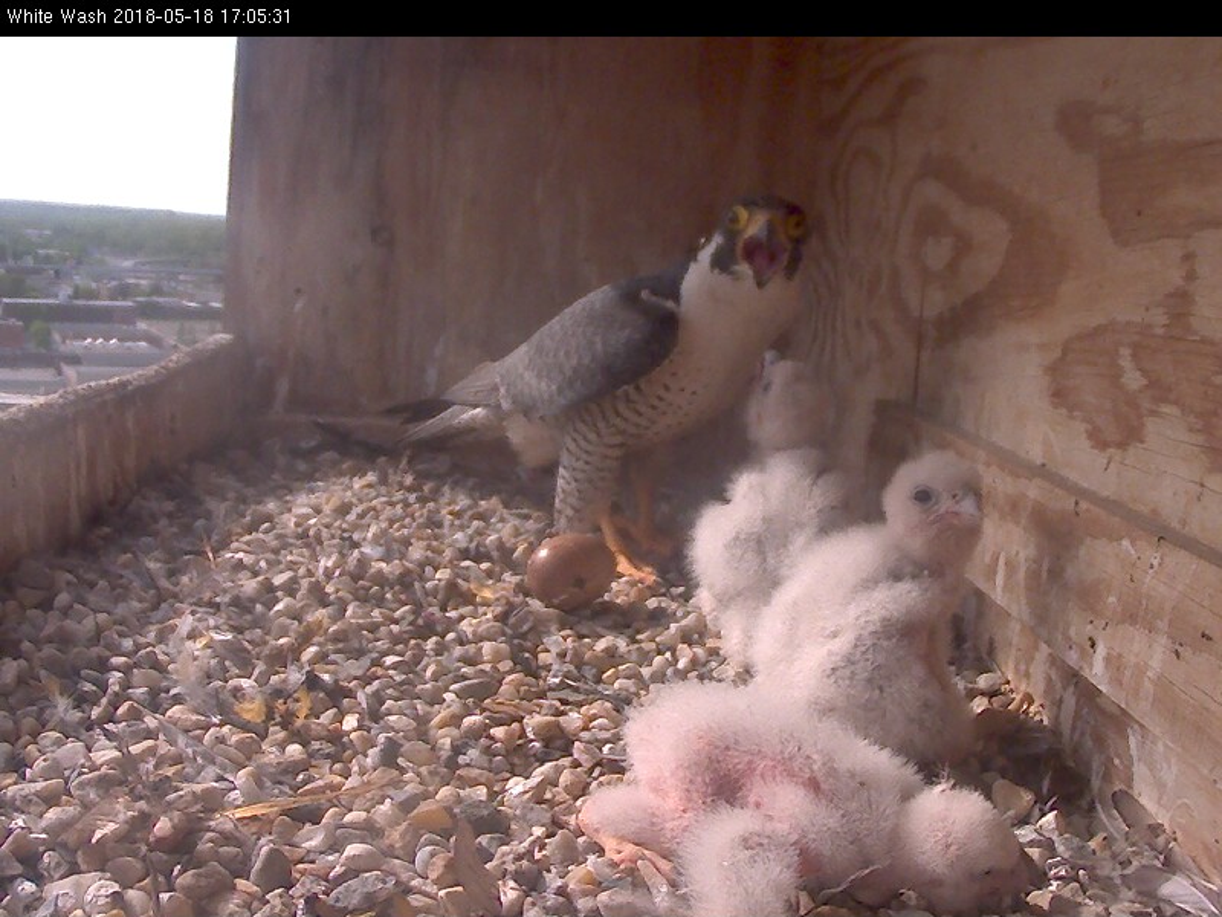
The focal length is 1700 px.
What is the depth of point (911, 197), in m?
0.97
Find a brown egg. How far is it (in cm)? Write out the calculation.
Position in the image: (570, 570)
Edges: (526, 584), (614, 557)
Span in pixels = √((614 - 526)² + (584 - 557)²) = 92 px
Actual span ≈ 5.1 cm
Distance = focal length × actual span / span in pixels = 1700 × 5.1 / 92 = 94.2 cm
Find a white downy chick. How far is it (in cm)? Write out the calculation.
Position in the image: (882, 616)
Edges: (851, 726), (931, 454)
Span in pixels = √((931 - 851)² + (726 - 454)²) = 284 px
Actual span ≈ 13.1 cm
Distance = focal length × actual span / span in pixels = 1700 × 13.1 / 284 = 78.4 cm
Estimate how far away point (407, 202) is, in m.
1.19
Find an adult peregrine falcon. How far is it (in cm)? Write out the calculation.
Position in the image: (639, 364)
Edges: (407, 440), (804, 236)
Span in pixels = √((804 - 407)² + (440 - 236)²) = 446 px
Actual span ≈ 27.3 cm
Distance = focal length × actual span / span in pixels = 1700 × 27.3 / 446 = 104.1 cm
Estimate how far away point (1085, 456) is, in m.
0.79
